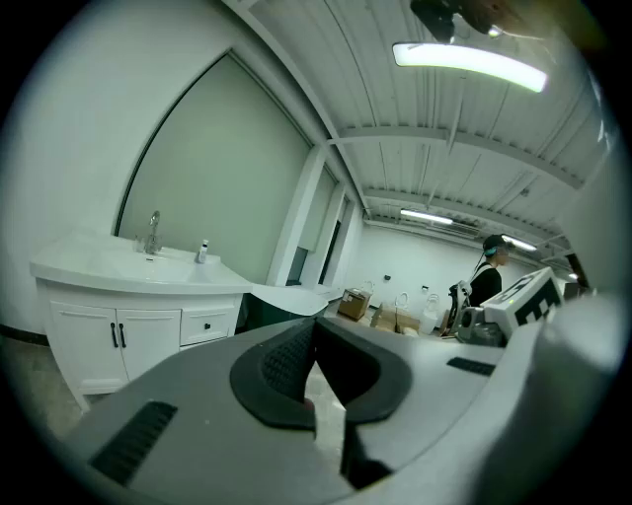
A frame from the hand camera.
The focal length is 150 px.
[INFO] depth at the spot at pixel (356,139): 161 cm.
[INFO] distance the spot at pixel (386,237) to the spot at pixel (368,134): 317 cm.
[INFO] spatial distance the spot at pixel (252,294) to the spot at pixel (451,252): 478 cm.
